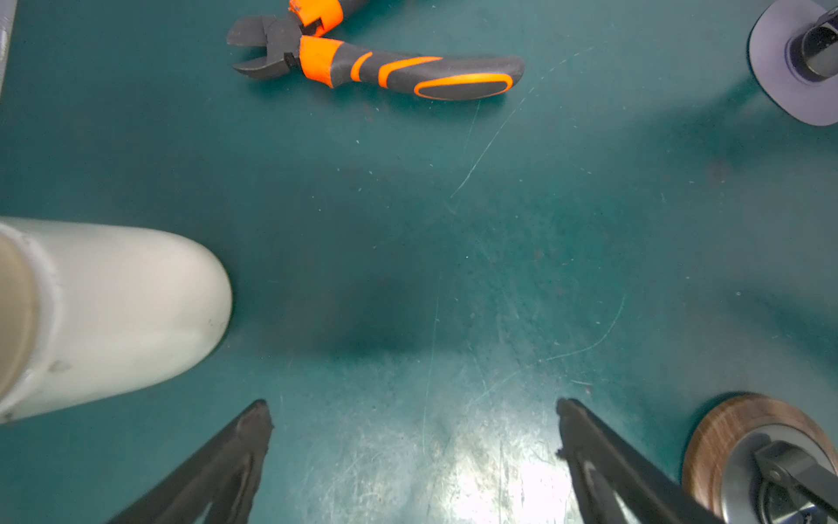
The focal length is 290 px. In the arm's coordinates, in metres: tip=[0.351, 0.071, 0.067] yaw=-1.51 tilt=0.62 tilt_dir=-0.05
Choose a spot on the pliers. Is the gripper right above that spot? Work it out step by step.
Pliers: at (376, 63)
Spot straight below the gripper: (403, 377)
Offset right in the image ≈ -0.014 m
Offset up in the image ≈ 0.149 m
Image right, in the arm's axes = (cos(yaw), sin(yaw)) = (cos(-1.51), sin(-1.51)) = (0.061, -0.998)
Image up, in the arm's axes = (-sin(yaw), cos(yaw)) = (0.998, 0.061)
Move = offset right · image right + offset up · image up = -0.014 · (0.061, -0.998) + 0.149 · (0.998, 0.061) = (0.148, 0.023) m
Target = tip + move = (0.351, 0.071) + (0.148, 0.023) = (0.499, 0.094) m
Distance to move = √(0.148² + 0.023²) = 0.150 m
Lined up (within 0.02 m)? 0.150 ≥ 0.02, so no
